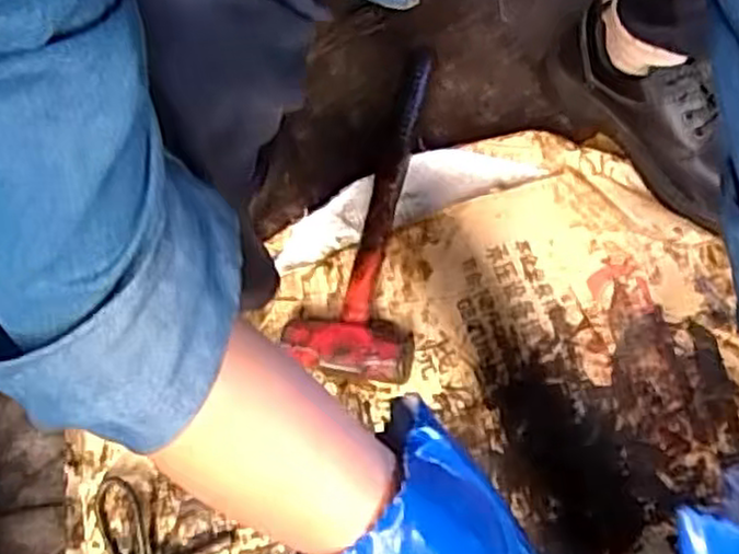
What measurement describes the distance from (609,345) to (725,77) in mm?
407

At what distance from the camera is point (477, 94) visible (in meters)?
0.776

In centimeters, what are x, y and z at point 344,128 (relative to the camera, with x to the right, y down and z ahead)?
(-2.5, -14.6, 76.3)

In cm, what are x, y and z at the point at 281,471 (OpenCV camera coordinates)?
(-4.0, 8.8, 36.1)

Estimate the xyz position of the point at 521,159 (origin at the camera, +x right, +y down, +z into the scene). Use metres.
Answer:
(0.138, -0.107, 0.707)

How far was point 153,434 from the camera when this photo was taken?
32.7 centimetres

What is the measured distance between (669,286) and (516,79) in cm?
26.1

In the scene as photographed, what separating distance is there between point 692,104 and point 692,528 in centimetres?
44.4

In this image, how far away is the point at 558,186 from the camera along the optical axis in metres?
0.683

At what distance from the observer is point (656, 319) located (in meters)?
0.657

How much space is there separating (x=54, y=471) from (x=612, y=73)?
585 millimetres

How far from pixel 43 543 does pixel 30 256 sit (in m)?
0.459

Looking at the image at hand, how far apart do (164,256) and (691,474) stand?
49.8 cm

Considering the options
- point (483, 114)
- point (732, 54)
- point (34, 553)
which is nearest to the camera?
point (732, 54)

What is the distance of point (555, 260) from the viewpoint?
67.3 centimetres

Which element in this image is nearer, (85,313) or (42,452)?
(85,313)

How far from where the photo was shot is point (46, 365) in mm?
299

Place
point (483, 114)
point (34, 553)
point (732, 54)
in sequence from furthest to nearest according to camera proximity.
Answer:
point (483, 114) > point (34, 553) > point (732, 54)

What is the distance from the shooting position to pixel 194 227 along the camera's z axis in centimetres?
31.2

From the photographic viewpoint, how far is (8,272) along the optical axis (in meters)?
0.275

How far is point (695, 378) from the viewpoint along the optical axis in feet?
2.128

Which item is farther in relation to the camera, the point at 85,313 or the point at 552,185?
the point at 552,185
